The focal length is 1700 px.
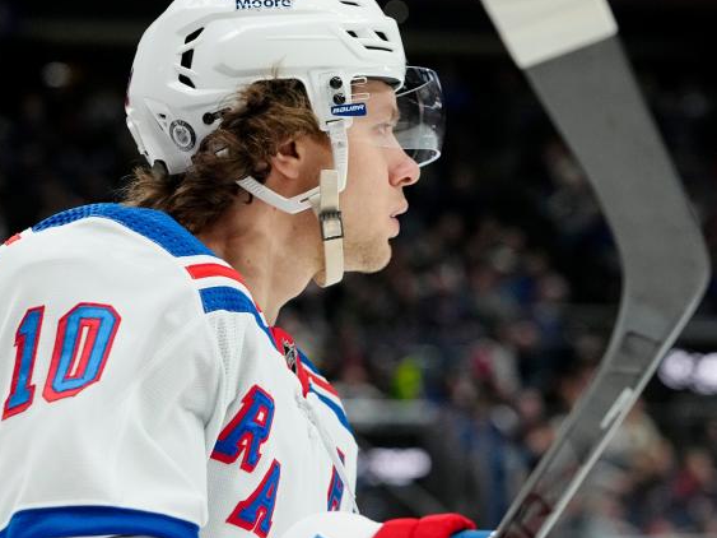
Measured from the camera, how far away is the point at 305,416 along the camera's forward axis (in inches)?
83.0

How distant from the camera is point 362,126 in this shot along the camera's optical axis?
222 centimetres

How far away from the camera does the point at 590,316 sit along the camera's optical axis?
45.6 feet

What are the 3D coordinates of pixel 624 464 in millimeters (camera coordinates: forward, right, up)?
(10254, 1593, -1171)

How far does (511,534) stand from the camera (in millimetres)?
1453

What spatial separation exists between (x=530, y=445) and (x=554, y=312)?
3.37 metres

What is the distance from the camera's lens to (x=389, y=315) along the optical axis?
1319cm

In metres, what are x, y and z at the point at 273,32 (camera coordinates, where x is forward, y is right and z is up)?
(2.12, -0.11, 0.30)

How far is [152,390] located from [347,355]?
978 cm

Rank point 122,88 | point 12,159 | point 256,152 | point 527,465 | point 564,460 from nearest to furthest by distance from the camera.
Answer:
point 564,460, point 256,152, point 527,465, point 12,159, point 122,88

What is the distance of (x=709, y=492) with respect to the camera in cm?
994

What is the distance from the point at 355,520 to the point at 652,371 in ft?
1.04

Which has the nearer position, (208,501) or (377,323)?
(208,501)

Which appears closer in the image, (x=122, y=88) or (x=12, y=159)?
(x=12, y=159)

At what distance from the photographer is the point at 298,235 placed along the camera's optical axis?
2221 millimetres

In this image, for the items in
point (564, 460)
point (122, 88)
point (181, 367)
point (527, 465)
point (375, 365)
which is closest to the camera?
point (564, 460)

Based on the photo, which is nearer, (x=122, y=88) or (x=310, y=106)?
(x=310, y=106)

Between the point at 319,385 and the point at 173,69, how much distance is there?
53 cm

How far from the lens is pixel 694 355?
12.8 meters

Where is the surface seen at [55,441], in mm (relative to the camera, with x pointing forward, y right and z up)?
(1653, -296, -169)

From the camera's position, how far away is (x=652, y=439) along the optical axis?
10706mm

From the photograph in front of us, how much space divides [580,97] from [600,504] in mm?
7975

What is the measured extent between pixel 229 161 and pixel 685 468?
28.2ft
